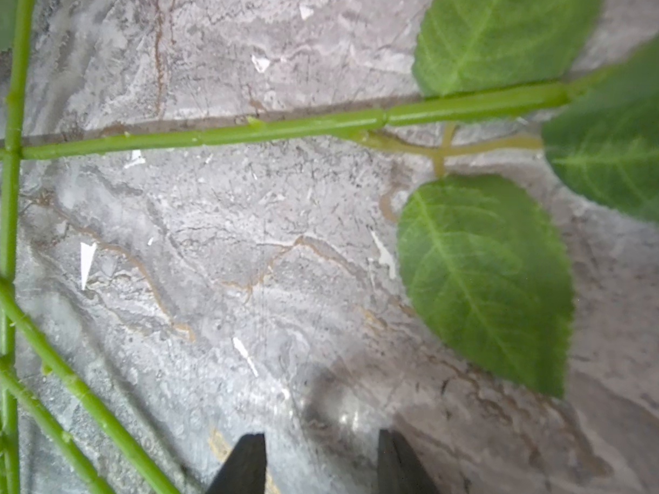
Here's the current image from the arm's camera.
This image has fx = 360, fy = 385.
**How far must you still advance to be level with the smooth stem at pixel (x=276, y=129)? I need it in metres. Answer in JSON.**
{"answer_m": 0.040}

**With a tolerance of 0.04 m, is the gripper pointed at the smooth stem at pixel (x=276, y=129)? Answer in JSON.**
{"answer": false}

